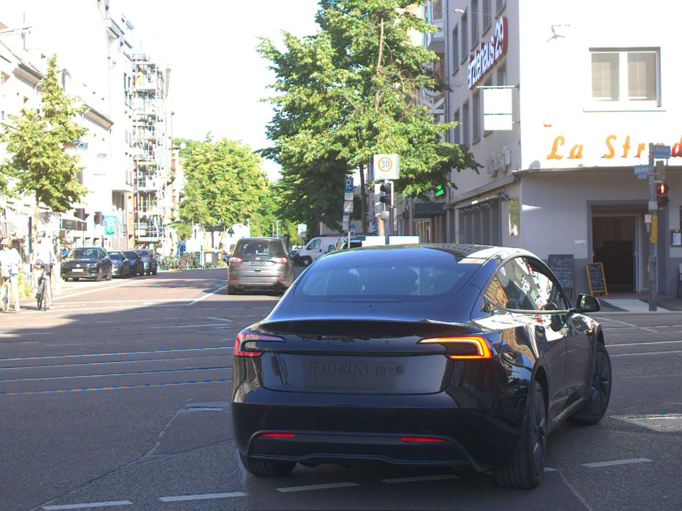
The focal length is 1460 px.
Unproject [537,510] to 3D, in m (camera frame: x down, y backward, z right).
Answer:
(1.38, -7.96, 1.07)

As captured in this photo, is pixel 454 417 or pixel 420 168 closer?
pixel 454 417

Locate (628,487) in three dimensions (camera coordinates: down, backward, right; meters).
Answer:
(1.40, -8.86, 1.74)

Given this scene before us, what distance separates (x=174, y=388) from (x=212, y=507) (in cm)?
621

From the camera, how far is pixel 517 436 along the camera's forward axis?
792 cm

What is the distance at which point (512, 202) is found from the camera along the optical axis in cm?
4276

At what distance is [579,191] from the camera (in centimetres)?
3675

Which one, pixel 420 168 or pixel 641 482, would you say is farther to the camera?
pixel 420 168

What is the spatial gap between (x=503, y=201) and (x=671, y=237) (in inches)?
458

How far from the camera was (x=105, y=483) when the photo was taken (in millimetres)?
8896

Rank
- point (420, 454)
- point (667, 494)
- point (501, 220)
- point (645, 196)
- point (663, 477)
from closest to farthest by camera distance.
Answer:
point (420, 454) → point (667, 494) → point (663, 477) → point (645, 196) → point (501, 220)

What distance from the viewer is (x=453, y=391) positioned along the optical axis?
7.81 m

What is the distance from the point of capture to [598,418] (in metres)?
11.2

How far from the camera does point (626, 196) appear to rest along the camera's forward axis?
36746 millimetres

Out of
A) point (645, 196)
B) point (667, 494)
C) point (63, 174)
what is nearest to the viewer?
point (667, 494)

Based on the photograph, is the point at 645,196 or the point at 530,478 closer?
the point at 530,478

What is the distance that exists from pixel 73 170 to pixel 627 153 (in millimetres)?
26348

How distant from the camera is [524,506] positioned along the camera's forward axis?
813cm

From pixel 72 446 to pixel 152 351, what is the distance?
9.08 meters

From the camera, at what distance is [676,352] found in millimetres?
17981

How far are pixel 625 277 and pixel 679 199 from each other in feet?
42.9

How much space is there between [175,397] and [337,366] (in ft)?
18.6

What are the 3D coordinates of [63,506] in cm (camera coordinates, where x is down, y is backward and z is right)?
(139, -812, -154)
